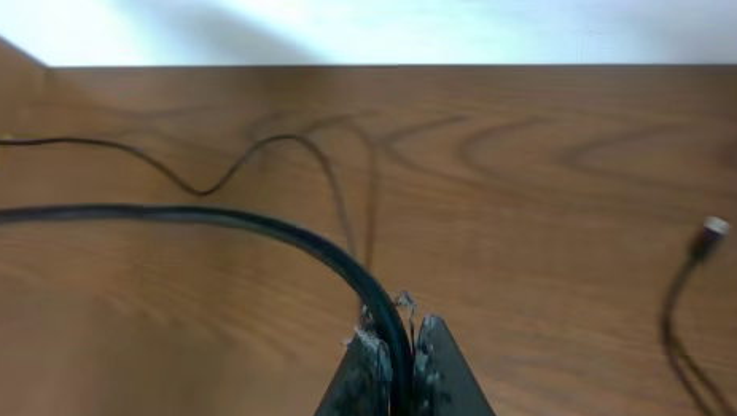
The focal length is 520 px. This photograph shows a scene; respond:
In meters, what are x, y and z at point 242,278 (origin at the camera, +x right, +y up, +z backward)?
(-0.142, -0.079, -0.599)

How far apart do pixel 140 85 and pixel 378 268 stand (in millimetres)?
524

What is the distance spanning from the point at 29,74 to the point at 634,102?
0.976m

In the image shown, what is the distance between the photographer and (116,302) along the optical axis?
2.189 feet

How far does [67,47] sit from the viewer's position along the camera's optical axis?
82.7 centimetres

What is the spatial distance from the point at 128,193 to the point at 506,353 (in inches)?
21.83

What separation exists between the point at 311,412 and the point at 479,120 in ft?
1.110

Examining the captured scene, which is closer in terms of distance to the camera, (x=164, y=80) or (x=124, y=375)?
(x=124, y=375)

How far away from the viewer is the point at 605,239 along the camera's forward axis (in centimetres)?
44.8

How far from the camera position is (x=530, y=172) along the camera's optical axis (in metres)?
0.498

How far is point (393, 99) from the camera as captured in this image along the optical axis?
59.8 centimetres

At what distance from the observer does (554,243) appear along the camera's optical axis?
1.529 feet

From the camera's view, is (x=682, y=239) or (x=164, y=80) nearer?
(x=682, y=239)

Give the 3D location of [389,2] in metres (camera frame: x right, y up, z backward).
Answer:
(0.021, 0.207, -0.509)

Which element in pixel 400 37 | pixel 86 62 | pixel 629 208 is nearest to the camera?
pixel 629 208

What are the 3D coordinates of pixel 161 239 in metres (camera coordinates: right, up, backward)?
(-0.263, -0.040, -0.673)

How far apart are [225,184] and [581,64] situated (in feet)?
1.450

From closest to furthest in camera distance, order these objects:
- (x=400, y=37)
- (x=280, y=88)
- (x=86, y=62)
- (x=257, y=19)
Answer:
(x=400, y=37)
(x=257, y=19)
(x=280, y=88)
(x=86, y=62)

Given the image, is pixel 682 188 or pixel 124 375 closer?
pixel 682 188

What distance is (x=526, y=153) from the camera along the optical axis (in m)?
0.507

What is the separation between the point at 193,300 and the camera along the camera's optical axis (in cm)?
61.7

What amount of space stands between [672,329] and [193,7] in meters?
0.602

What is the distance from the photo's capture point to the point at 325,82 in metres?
0.653
